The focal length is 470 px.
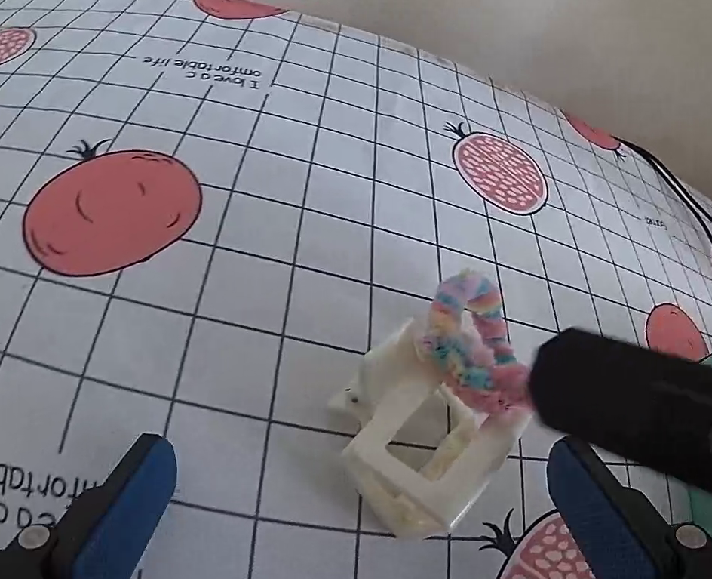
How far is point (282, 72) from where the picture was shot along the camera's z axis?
23.7 centimetres

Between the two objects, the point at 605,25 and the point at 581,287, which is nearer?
the point at 581,287

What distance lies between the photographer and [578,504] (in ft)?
0.29

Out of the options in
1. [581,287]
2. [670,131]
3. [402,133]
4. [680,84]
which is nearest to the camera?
[581,287]

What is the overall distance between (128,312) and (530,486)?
147 mm

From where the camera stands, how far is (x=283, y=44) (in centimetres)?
25.7

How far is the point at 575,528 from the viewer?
89mm

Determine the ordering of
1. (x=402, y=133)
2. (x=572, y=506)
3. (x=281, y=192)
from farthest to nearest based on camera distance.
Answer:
(x=402, y=133)
(x=281, y=192)
(x=572, y=506)

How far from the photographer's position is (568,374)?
0.254 feet

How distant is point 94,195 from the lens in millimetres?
155

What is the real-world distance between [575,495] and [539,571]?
0.193 ft

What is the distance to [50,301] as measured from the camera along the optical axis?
5.03 inches

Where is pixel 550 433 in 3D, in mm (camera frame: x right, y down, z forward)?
(73, 54, 159)

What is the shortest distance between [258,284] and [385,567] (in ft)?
0.33

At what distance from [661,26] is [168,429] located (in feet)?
1.55

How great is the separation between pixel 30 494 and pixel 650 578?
0.15m

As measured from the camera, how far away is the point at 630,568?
6.4 centimetres

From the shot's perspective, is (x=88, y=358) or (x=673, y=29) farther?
(x=673, y=29)

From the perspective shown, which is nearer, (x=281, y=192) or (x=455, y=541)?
(x=455, y=541)

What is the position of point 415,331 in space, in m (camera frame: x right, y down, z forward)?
(0.016, 0.011, 0.125)

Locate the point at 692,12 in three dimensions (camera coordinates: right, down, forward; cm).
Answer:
(30.6, -25.9, 28.4)

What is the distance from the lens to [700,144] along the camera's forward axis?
0.39 metres

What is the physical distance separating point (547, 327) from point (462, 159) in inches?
4.09
